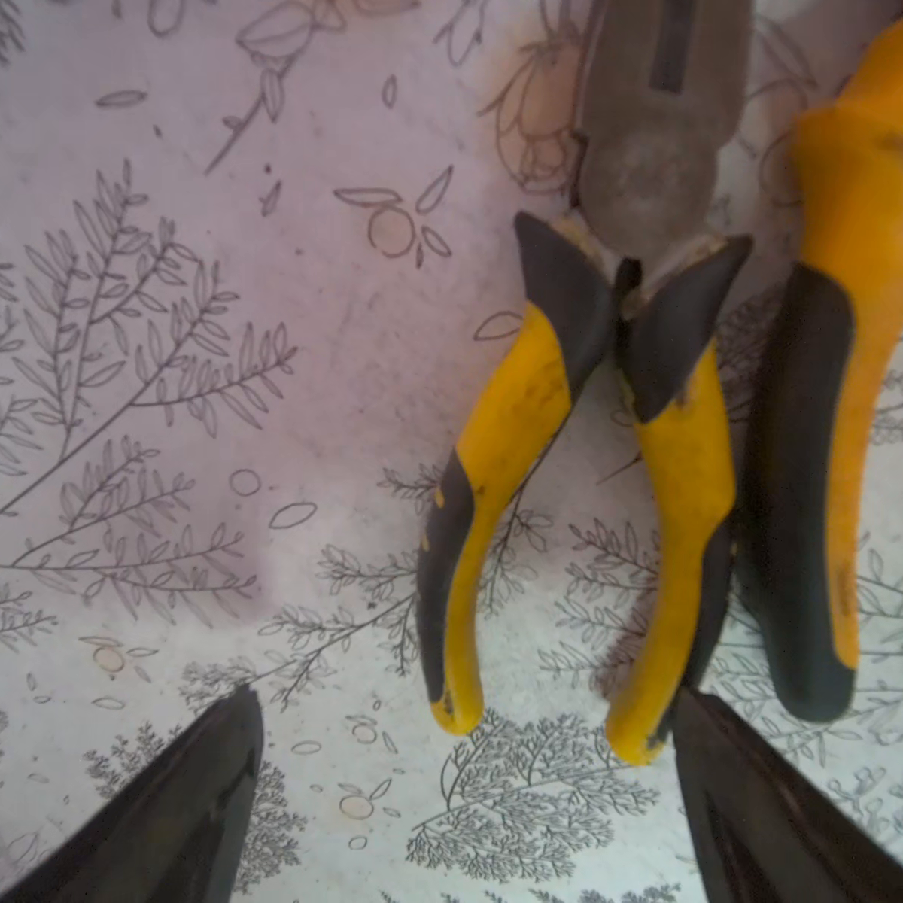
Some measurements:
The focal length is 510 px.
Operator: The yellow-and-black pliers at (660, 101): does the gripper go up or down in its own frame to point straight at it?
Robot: up
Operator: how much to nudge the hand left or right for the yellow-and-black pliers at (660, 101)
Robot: right by 25 mm
